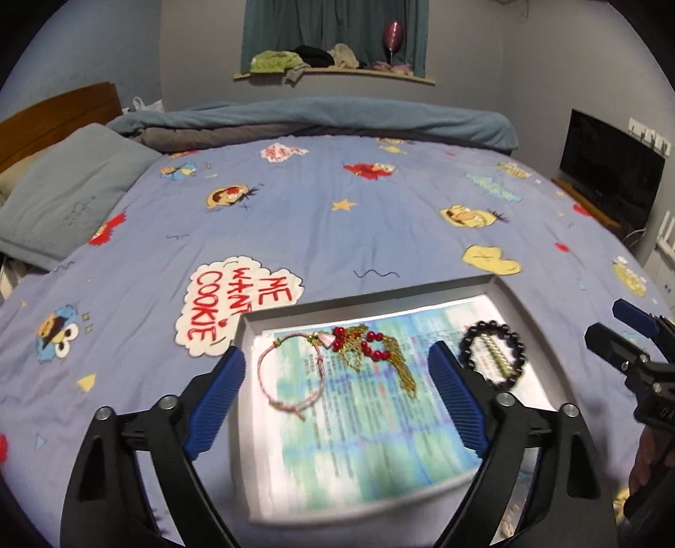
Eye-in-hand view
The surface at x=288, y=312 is 0.025 m above the bed.
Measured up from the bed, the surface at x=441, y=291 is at 0.022 m.
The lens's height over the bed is 0.221 m.
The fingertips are 0.106 m off the bed.
